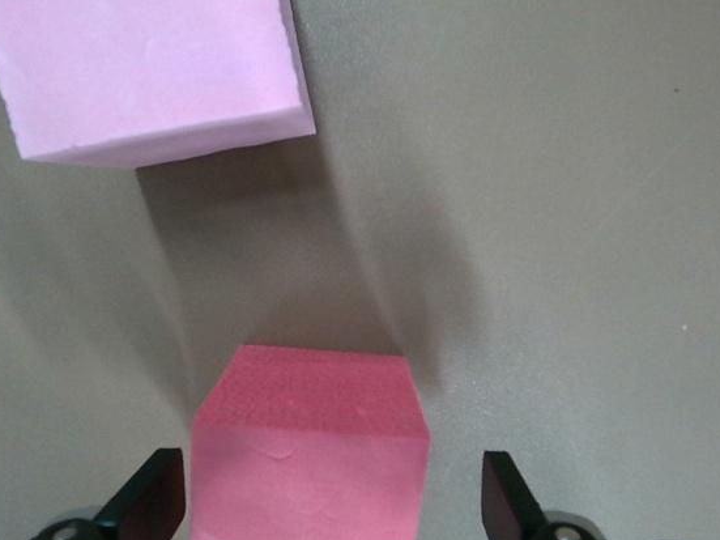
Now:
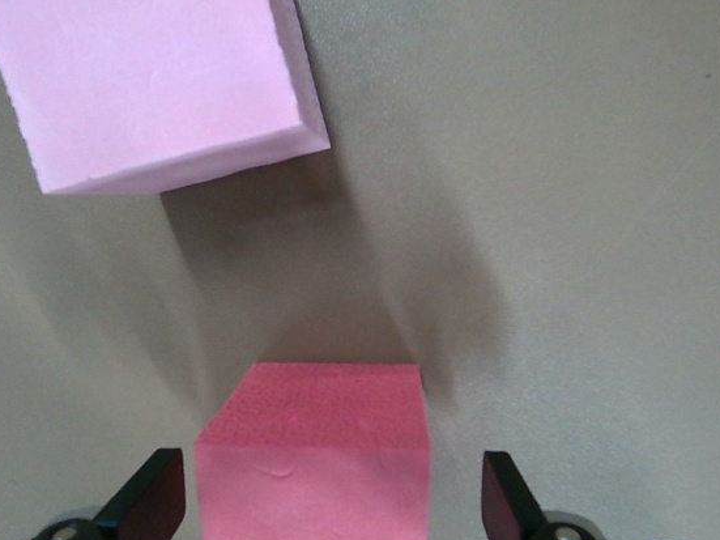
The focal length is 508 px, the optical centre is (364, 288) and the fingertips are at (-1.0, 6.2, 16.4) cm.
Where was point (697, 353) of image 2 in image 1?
[652, 350]
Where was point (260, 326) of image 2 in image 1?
[239, 310]
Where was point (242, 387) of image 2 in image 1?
[233, 368]
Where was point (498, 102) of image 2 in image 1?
[482, 99]
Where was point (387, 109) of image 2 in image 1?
[374, 98]
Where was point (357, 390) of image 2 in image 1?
[349, 377]
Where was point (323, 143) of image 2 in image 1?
[310, 127]
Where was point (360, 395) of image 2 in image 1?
[353, 382]
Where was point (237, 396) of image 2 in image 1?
[229, 377]
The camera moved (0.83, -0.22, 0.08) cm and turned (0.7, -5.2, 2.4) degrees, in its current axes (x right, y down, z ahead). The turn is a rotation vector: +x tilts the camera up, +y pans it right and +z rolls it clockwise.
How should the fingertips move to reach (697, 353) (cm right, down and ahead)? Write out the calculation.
Same point in image 1: (652, 350)
Lens distortion: small
Corrected for the turn = (652, 350) rotated by (-0.7, 5.2, -2.4) degrees = (720, 346)
Shift in x = 720 − 697 = 23 px
Pixels from centre = 720 − 364 = 356 px
Depth = (focal length × move right − pixels from centre × move ahead) / shift = (508 × 0.83 − 356 × 0.08) / 23 = (421.64 − 28.48) / 23 = 393.16 / 23 = 17.1 cm
Right of the camera = (x − centre x) × depth / focal length = (697 − 364) × 17.1 / 508 = 11.2 cm
Down from the camera = (y − centre y) × depth / focal length = (353 − 288) × 17.1 / 508 = 2.2 cm
From the fingertips = (right, down, depth) − fingertips = (11.2, 2.2, 17.1) − (-1.0, 6.2, 16.4) = (12.2, -4.0, 0.7) cm
Between the fingers? no
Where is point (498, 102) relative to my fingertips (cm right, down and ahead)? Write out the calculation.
Same point in image 1: (482, 99)
Lens distortion: small
Corrected for the turn = (482, 99) rotated by (-0.7, 5.2, -2.4) degrees = (523, 96)
Shift in x = 523 − 498 = 25 px
Pixels from centre = 523 − 364 = 159 px
Depth = (focal length × move right − pixels from centre × move ahead) / shift = (508 × 0.83 − 159 × 0.08) / 25 = (421.64 − 12.72) / 25 = 408.92 / 25 = 16.4 cm
Right of the camera = (x − centre x) × depth / focal length = (498 − 364) × 16.4 / 508 = 4.3 cm
Down from the camera = (y − centre y) × depth / focal length = (102 − 288) × 16.4 / 508 = -6.0 cm
From the fingertips = (right, down, depth) − fingertips = (4.3, -6.0, 16.4) − (-1.0, 6.2, 16.4) = (5.3, -12.2, 0.0) cm
Between the fingers? no
